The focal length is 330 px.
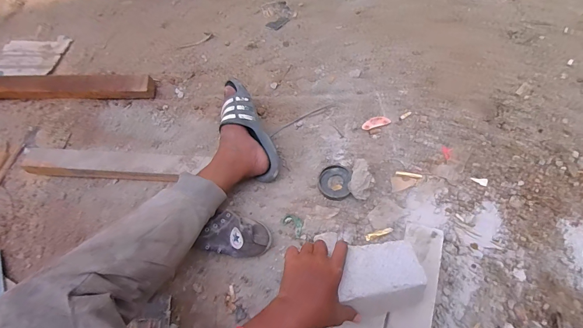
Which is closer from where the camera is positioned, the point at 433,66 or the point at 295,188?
the point at 295,188

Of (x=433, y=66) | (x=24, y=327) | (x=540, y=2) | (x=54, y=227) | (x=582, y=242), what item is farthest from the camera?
(x=540, y=2)

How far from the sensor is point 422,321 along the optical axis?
1.833 ft

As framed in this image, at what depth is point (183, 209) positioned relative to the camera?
62.2cm

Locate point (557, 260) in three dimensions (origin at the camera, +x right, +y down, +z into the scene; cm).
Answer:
(53.1, 19.3, 66.2)

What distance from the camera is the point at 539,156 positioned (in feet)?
2.510

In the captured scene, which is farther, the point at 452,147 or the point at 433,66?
the point at 433,66

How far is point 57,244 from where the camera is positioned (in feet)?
2.506

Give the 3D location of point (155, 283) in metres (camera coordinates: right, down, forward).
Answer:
(-0.235, 0.207, 0.573)

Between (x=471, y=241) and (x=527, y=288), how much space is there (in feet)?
0.408

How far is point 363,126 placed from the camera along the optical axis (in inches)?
33.81

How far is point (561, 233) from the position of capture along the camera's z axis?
68.8 cm

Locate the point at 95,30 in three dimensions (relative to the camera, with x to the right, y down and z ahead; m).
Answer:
(-0.660, -0.452, 1.117)

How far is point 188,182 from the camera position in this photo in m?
0.656

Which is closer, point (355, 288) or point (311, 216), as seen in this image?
point (355, 288)

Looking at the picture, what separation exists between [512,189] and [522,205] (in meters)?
0.038

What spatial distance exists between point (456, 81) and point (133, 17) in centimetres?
106.2

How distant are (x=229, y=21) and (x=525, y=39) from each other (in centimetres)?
89.8

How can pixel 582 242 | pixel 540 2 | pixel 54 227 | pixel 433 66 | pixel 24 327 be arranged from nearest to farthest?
pixel 24 327 → pixel 582 242 → pixel 54 227 → pixel 433 66 → pixel 540 2

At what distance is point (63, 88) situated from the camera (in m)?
0.972

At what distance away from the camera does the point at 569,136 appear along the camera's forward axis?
0.783m

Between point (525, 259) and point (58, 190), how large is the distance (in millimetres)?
1068

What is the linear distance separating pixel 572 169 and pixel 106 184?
109.3 cm
